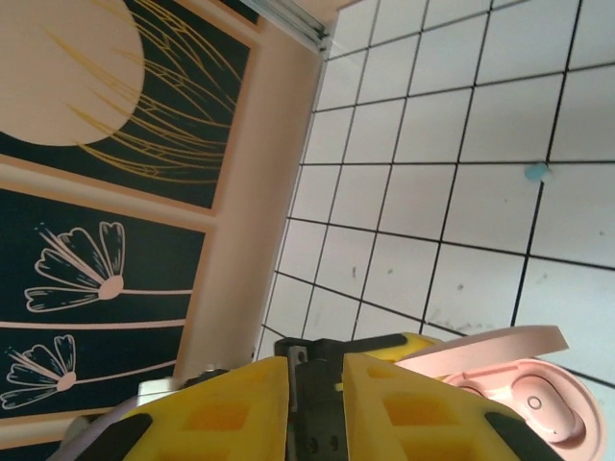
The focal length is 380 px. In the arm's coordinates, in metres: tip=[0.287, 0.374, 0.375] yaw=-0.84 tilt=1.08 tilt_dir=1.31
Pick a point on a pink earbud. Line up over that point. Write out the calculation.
Pink earbud: pixel (539, 402)
Where the gripper would land: (438, 373)
Gap right in the image ≈ 0.020 m
Gap up in the image ≈ -0.011 m
Image right, in the arm's axes = (cos(yaw), sin(yaw)) = (cos(-0.84), sin(-0.84)) = (0.667, -0.745)
Image up, in the arm's axes = (-sin(yaw), cos(yaw)) = (0.745, 0.667)
Move = gap right × image right + gap up × image up = 0.020 × (0.667, -0.745) + (-0.011) × (0.745, 0.667) = (0.005, -0.022) m
Goal = tip + move = (0.287, 0.374) + (0.005, -0.022) = (0.292, 0.352) m
Length of the move = √(0.005² + (-0.022)²) = 0.023 m
Lined up before moving (within 0.02 m)? 0.023 ≥ 0.02, so no
